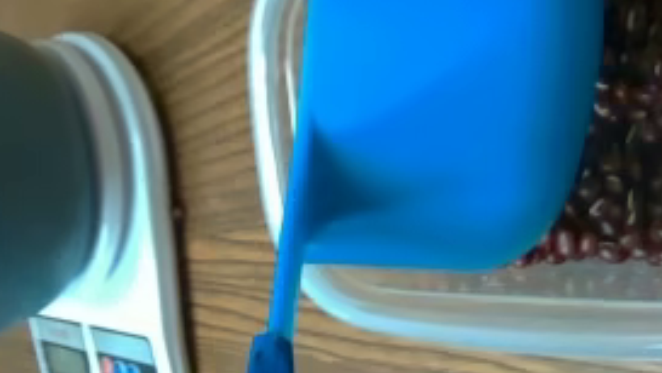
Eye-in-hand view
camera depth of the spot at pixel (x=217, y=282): 37.8 cm
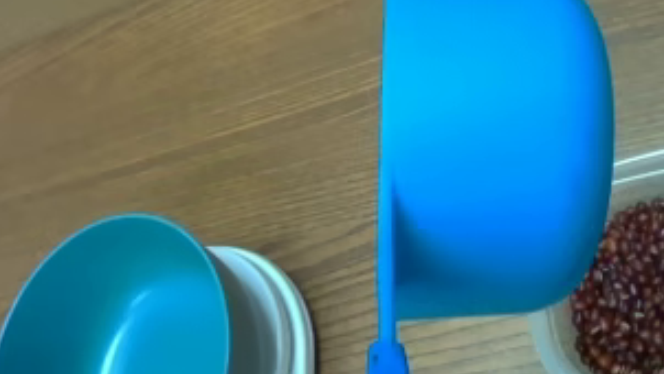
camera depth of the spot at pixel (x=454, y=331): 41.1 cm
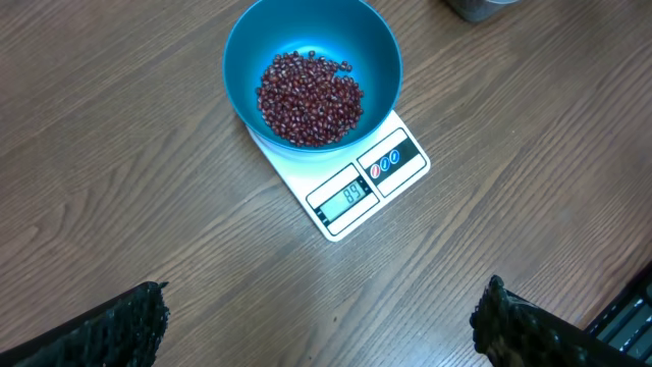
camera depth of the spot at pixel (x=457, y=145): 41.2 cm
